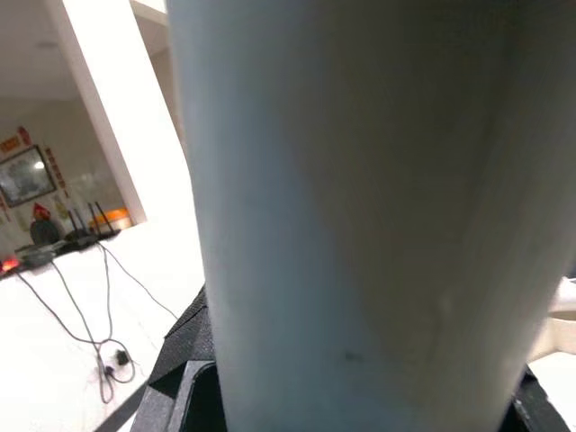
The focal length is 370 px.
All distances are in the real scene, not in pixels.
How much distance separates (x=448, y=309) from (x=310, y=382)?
0.025m

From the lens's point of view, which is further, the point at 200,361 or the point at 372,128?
the point at 200,361

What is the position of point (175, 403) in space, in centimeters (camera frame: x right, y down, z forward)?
(-2.0, 3.3, 6.2)

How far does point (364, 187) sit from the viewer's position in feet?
0.158

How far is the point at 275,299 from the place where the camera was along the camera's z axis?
0.183 ft

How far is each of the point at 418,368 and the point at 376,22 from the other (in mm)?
50

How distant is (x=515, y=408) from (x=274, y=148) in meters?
0.059

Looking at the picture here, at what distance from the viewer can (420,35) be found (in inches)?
1.73

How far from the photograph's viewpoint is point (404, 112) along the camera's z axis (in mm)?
46

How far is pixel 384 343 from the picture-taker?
56 millimetres

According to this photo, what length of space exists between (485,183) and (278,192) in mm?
28

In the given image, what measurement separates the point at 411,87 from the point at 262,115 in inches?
0.76

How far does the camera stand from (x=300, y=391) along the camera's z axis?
0.061 meters

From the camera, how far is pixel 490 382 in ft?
0.198

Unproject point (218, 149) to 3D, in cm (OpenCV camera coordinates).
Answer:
(-1.0, -0.9, 5.2)

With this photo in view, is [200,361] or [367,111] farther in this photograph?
[200,361]

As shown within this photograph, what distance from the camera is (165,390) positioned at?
0.065 meters

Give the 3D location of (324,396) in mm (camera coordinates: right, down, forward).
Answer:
(5, 30, 60)

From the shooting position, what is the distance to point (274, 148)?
0.159 feet
